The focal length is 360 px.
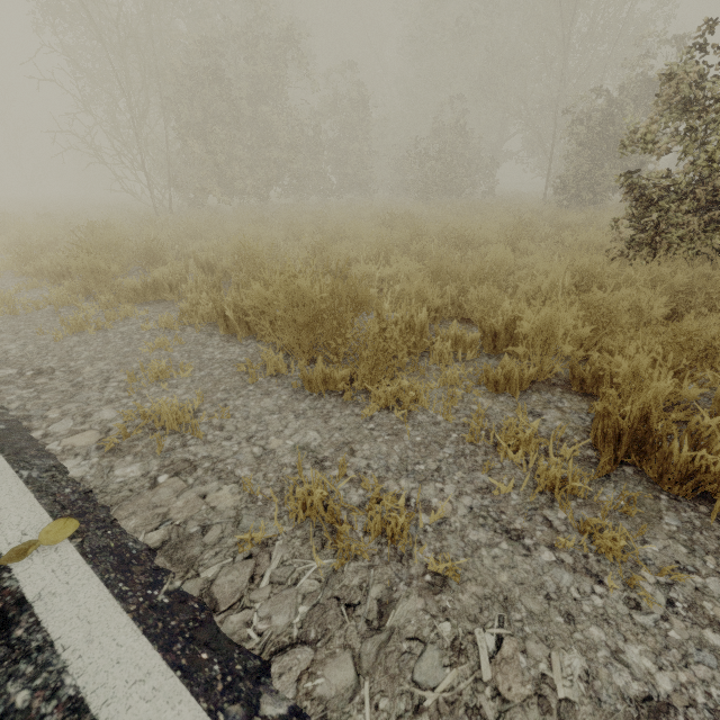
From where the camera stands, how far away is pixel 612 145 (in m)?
11.4

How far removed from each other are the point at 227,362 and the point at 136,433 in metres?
1.03

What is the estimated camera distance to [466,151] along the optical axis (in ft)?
59.2

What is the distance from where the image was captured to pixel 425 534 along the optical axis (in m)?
1.55

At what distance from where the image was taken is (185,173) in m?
12.9

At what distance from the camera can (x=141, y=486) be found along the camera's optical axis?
1788 millimetres

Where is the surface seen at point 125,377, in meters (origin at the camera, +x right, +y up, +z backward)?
(-1.85, -0.14, -2.85)

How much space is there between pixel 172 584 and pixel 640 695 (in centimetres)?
154

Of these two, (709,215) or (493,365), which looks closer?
(493,365)

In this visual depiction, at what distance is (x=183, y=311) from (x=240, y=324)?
90cm

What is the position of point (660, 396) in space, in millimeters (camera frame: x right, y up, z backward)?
(1479, -180, -1770)

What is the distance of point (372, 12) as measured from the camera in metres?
30.1

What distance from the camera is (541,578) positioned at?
137 cm

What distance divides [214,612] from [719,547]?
78.4 inches

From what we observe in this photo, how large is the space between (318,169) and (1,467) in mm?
18308

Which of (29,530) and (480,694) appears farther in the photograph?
(29,530)

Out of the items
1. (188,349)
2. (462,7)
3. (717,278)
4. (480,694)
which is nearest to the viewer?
(480,694)

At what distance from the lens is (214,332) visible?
3.67 meters

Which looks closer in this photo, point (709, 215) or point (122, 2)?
point (709, 215)

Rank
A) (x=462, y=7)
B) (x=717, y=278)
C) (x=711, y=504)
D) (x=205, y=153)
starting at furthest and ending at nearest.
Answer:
(x=462, y=7), (x=205, y=153), (x=717, y=278), (x=711, y=504)

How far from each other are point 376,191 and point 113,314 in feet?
60.7

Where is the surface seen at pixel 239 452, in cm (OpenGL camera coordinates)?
(-68, -52, -203)

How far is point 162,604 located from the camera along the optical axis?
3.98ft
